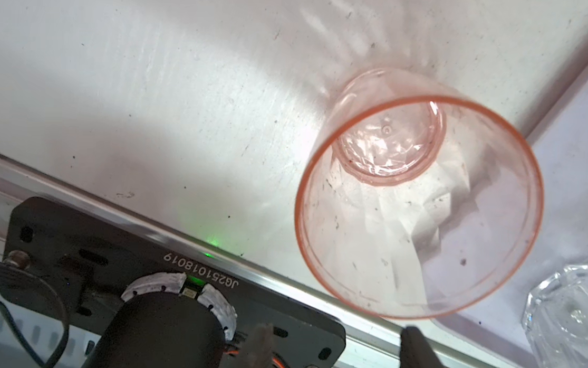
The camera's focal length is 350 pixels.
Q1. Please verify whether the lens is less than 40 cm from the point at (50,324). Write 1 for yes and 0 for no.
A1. 1

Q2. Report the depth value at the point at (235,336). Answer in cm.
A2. Its depth is about 22.7 cm.

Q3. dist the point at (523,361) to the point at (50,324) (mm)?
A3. Around 283 mm, point to point.

